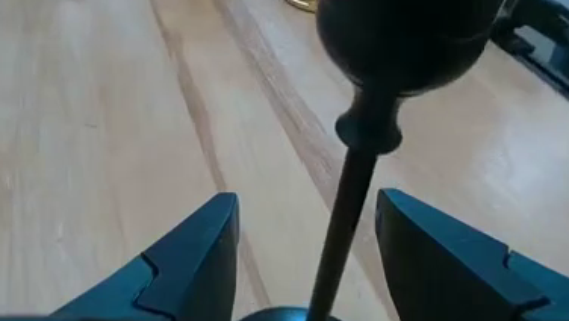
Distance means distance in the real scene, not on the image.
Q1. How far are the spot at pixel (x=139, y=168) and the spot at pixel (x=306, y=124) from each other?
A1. 9.6 centimetres

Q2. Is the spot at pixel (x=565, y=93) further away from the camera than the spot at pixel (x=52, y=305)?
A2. Yes

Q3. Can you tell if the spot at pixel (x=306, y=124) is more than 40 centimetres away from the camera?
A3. No

